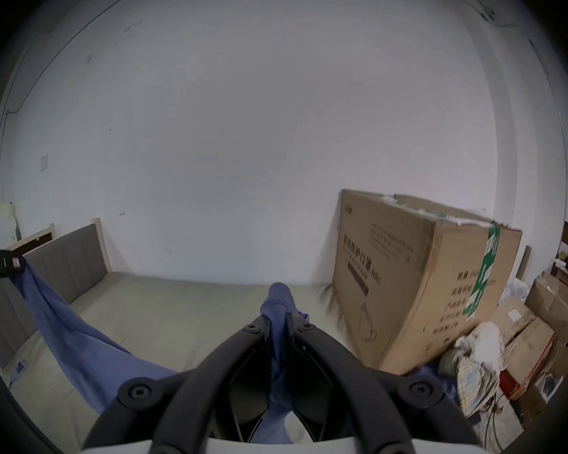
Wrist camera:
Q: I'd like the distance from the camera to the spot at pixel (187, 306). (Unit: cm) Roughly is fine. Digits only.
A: 74
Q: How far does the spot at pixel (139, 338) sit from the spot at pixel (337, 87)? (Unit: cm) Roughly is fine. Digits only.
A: 139
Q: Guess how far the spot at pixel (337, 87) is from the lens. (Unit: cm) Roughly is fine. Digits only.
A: 73
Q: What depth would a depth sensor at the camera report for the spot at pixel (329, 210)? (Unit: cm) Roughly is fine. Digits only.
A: 89
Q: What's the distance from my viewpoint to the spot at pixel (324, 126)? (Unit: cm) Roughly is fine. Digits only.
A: 79
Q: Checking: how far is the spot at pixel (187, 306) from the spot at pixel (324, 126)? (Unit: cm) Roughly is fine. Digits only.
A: 104
